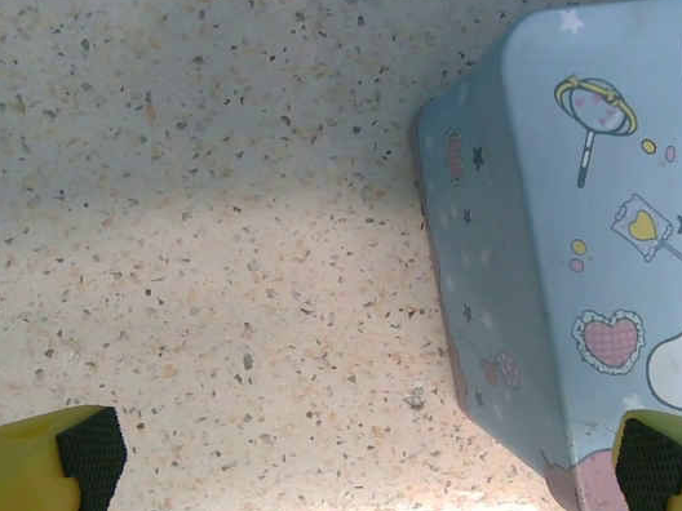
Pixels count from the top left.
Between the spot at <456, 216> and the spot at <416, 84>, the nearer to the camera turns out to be the spot at <456, 216>.
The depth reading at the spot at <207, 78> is 6.9 in.
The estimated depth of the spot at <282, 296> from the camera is 7.1 in.
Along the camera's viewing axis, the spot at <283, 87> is 7.0 in out.
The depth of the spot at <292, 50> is 7.1 in.
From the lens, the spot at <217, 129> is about 6.9 in away.
